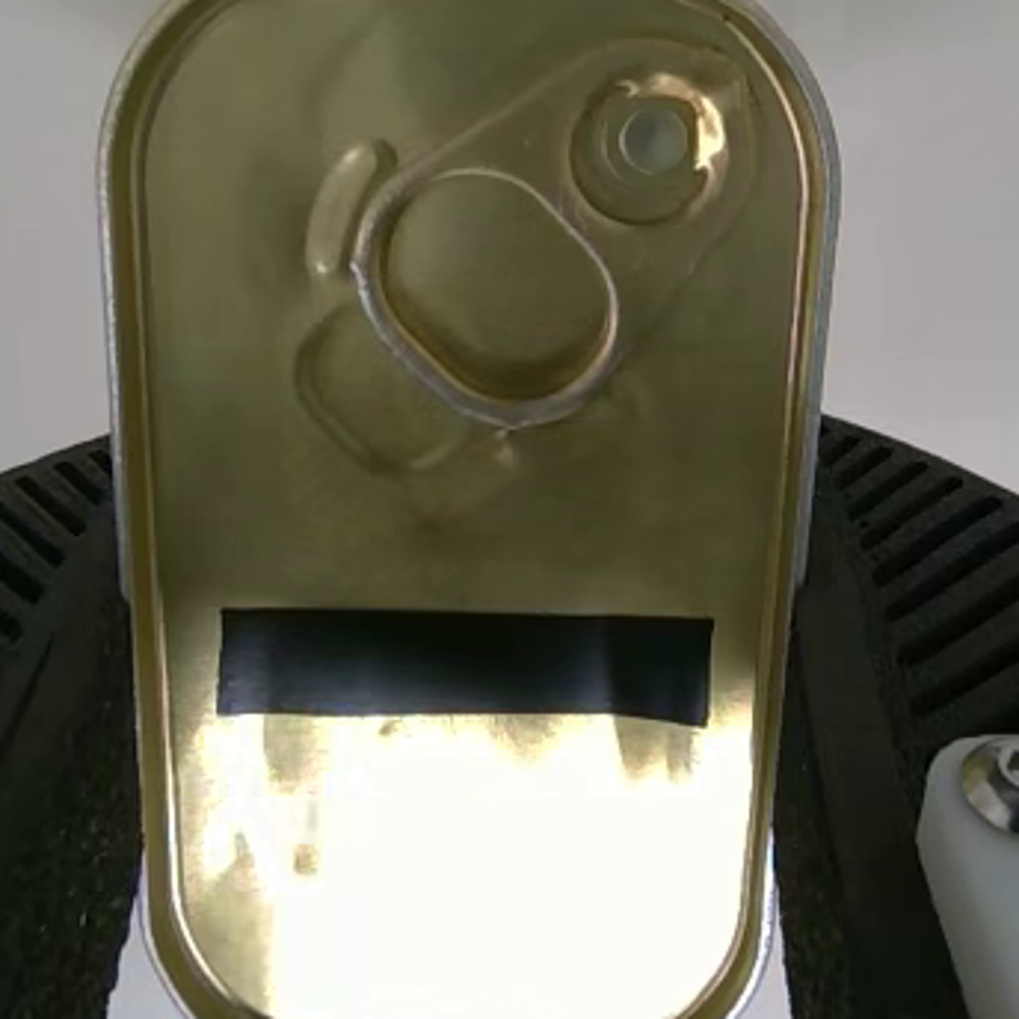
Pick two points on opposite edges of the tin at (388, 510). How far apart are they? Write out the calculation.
Actual span ≈ 5.3 cm
Edge pixels: (122, 510), (807, 510)
Span in pixels = 807 − 122 = 685 px
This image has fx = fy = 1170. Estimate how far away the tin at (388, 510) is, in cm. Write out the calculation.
Depth = focal length × actual span / span in pixels = 1170 × 5.3 / 685 = 9.1 cm
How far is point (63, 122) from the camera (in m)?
0.204
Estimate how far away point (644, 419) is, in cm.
8.8
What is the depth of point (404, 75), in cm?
8.4
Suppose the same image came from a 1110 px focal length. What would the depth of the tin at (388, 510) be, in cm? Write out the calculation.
Depth = focal length × actual span / span in pixels = 1110 × 5.3 / 685 = 8.6 cm
